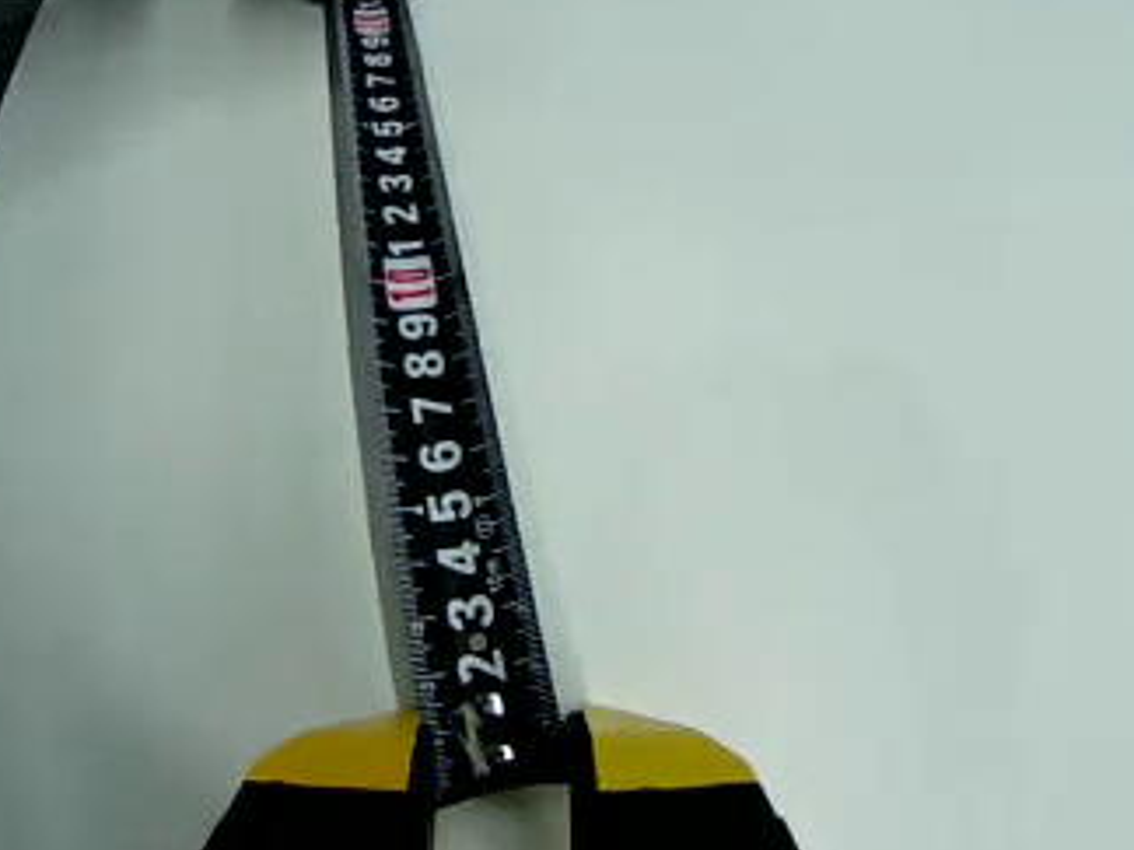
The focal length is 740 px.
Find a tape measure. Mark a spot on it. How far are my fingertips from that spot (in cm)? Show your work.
Where the fingertips would meet: at (500, 703), depth ~ 12.5 cm
Tape measure: at (446, 536), depth ~ 13.1 cm
Ahead = object depth - fingertip depth = 13.1 - 12.5 = 0.6 cm
Right of the fingertips ~ -1.0 cm
Down from the fingertips ~ -3.1 cm
Total distance = sqrt(ahead**2 + right**2 + down**2) = sqrt(0.6**2 + (-1.0)**2 + (-3.1)**2) = 3.3 cm
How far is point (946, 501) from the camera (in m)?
0.141
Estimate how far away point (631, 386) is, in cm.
15.6
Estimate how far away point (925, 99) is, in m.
0.200
